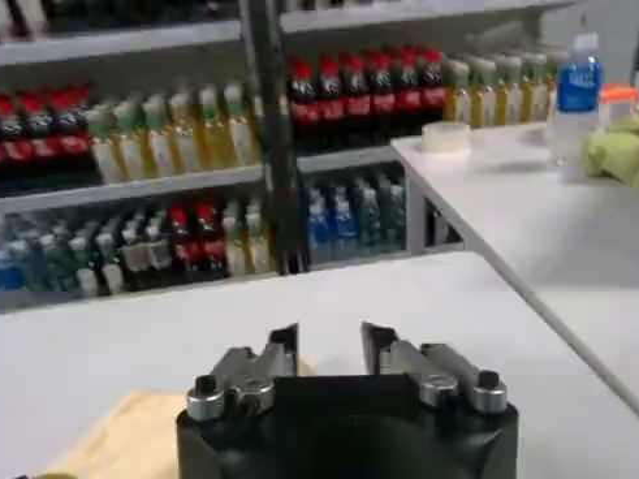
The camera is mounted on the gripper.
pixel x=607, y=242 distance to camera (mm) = 489
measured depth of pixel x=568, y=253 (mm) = 477
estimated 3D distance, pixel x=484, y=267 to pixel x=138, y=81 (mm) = 1297
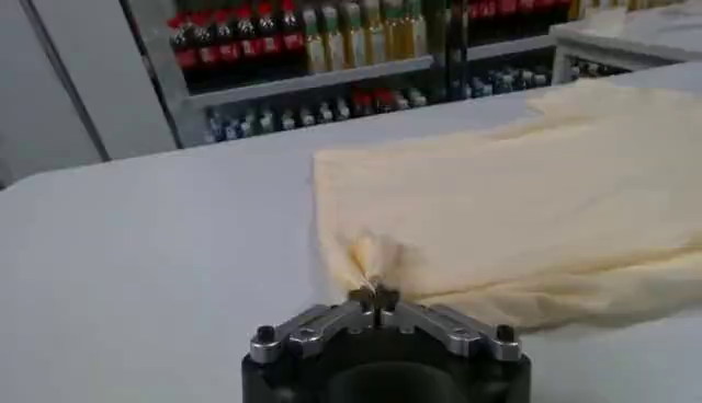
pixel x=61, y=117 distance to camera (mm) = 1785
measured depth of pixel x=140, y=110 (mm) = 1823
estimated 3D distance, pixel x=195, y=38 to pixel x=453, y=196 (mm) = 1156
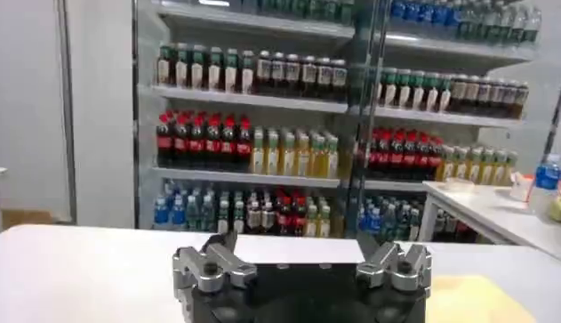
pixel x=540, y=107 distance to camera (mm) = 1468
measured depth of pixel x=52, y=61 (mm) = 1777
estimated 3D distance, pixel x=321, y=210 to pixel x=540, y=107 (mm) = 1222
